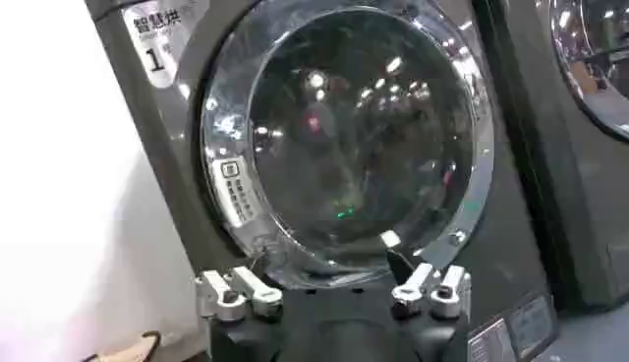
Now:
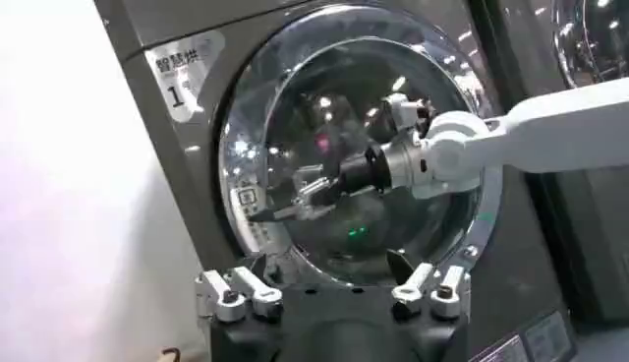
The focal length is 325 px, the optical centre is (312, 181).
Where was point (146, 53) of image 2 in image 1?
[123, 11]
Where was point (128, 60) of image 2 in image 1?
[102, 18]
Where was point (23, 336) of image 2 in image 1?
out of view
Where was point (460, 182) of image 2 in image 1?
moved
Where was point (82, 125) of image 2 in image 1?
[59, 99]
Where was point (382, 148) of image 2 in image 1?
moved
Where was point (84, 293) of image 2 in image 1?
[60, 275]
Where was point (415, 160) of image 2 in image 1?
moved
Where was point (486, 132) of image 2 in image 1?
moved
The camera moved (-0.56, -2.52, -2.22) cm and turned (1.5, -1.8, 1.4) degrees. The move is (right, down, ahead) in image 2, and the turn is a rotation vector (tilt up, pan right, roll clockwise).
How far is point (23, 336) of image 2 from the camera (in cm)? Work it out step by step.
In image 1: out of view, so can't triangulate
Estimated depth ≈ 102.6 cm
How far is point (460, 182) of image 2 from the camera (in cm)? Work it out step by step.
In image 1: it moved, so can't triangulate
Estimated depth ≈ 43.2 cm
